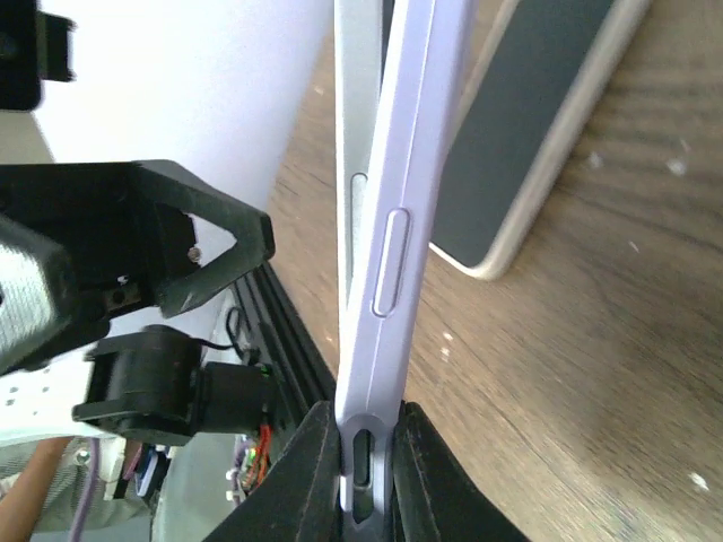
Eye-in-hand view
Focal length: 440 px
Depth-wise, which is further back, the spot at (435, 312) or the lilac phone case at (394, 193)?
Farther: the spot at (435, 312)

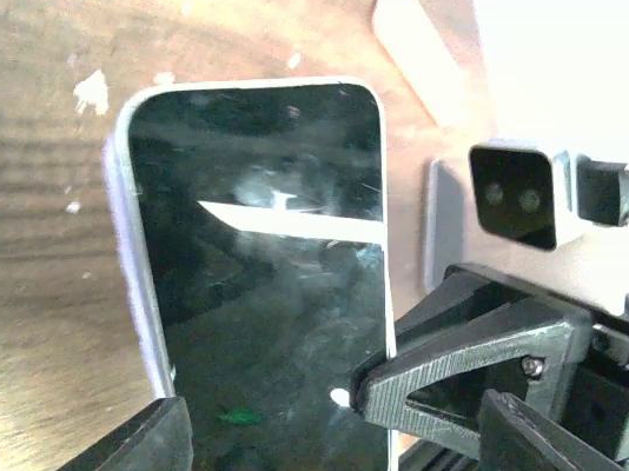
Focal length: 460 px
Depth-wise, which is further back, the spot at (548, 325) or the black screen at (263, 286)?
Farther: the spot at (548, 325)

